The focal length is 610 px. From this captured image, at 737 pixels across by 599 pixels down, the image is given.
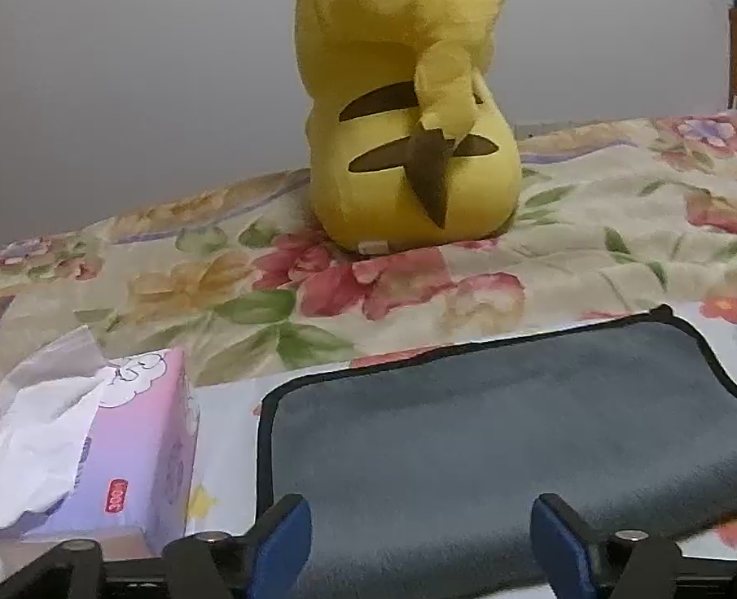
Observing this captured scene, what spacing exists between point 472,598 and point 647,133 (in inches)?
33.90

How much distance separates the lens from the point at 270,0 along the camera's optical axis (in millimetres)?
1381

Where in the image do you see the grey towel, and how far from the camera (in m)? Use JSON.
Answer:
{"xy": [502, 448], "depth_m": 0.311}

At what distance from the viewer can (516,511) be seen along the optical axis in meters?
0.26

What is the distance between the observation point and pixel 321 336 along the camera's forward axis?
19.92 inches

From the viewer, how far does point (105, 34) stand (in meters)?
1.34

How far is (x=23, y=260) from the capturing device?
744 millimetres

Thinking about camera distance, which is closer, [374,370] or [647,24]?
[374,370]

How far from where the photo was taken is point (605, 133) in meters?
0.88

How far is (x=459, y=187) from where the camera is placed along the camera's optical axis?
1.915 ft

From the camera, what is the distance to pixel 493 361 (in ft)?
1.29

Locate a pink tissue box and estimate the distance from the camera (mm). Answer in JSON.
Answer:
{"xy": [127, 448], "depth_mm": 281}

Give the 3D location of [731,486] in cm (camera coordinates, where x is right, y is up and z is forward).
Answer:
(17.9, -8.9, 25.0)

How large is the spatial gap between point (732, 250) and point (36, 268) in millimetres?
829

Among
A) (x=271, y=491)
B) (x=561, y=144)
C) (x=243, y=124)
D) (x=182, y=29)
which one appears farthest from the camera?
(x=243, y=124)

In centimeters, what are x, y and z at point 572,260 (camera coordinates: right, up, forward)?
(19.6, 4.0, 56.4)

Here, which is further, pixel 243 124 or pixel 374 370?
pixel 243 124

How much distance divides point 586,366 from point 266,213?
19.79 inches

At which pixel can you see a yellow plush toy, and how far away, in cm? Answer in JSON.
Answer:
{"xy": [412, 73], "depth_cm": 56.2}

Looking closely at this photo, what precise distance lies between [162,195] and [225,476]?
136.8 centimetres

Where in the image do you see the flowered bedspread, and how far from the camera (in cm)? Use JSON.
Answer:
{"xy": [583, 228], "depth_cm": 61.9}
